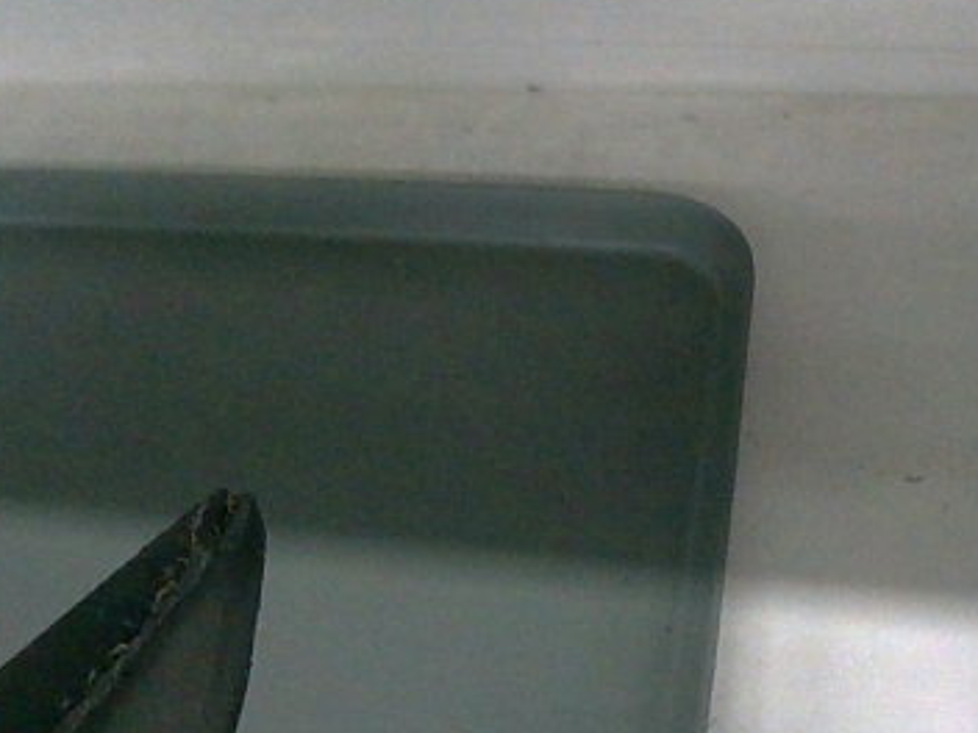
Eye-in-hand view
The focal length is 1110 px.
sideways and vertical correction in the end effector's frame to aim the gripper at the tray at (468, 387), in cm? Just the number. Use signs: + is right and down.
-5.0, 11.0
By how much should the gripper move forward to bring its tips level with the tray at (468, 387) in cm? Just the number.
16.8
